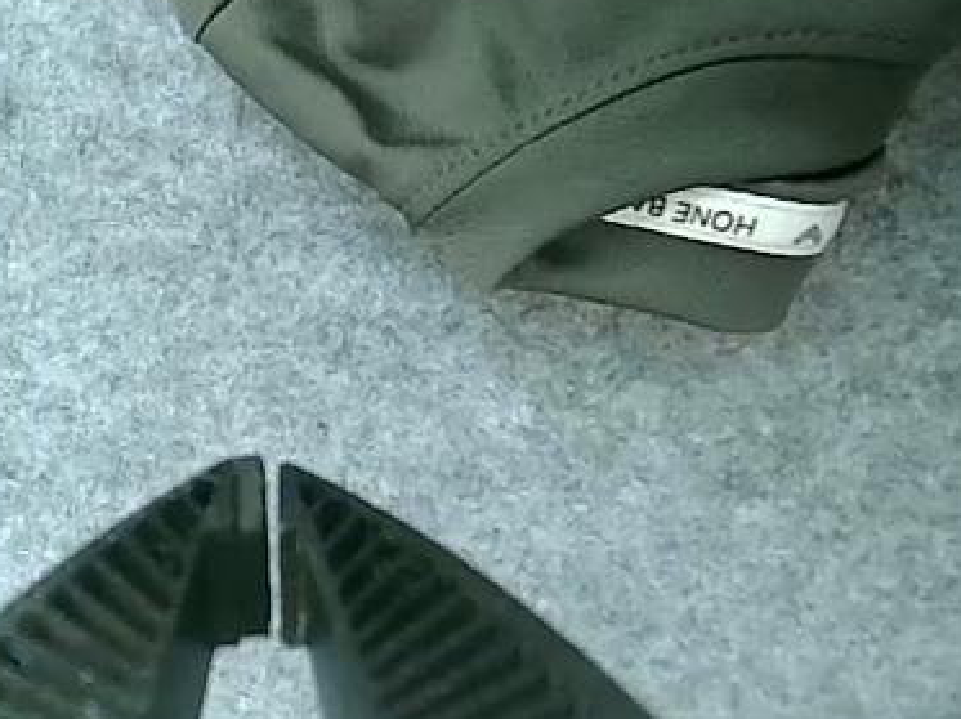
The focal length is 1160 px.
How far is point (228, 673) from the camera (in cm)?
25.8
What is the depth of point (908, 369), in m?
0.22
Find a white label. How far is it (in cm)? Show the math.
Location: (712, 215)
Edges: (623, 208), (835, 231)
Size in pixels = sqrt((835 - 623)**2 + (231 - 208)**2) = 213 px
Physical size ~ 3.5 cm
Depth = focal length * physical size / size in pixels = 1160 * 3.5 / 213 = 19.1 cm
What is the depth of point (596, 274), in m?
0.20
